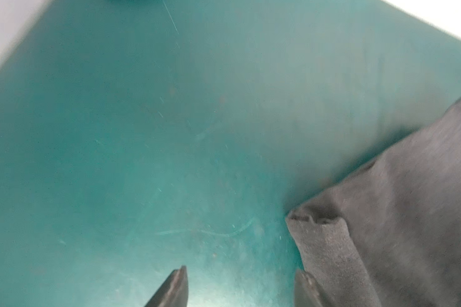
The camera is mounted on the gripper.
Counting only the direction the gripper points, the long pants located at (432,226) is ahead of the jaw tips by 0.132 m.
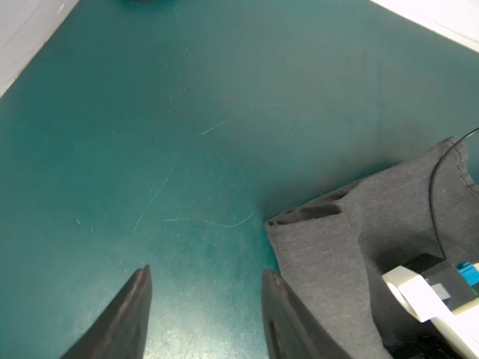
Counting only the direction the gripper points, the long pants located at (335,242) is ahead of the jaw tips by 0.086 m.
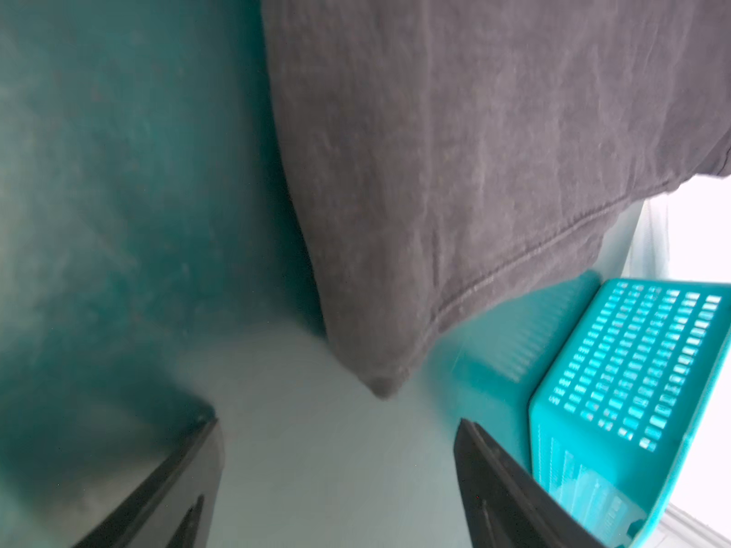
Counting only the direction the gripper points, the teal basket located at (628,370) is ahead of the jaw tips by 0.154 m.
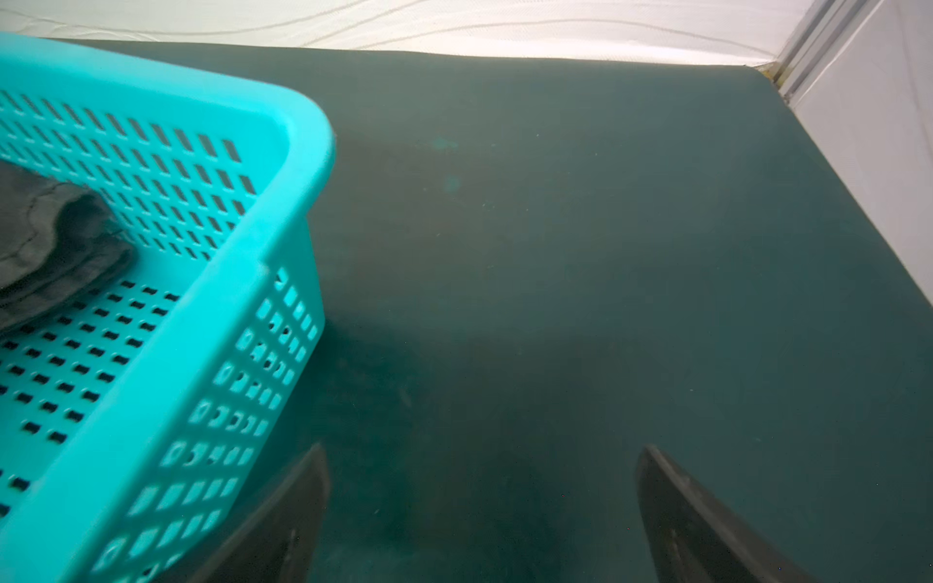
Counting only the direction the gripper points, the basket located at (298,136) is ahead of the jaw tips by 0.063 m.
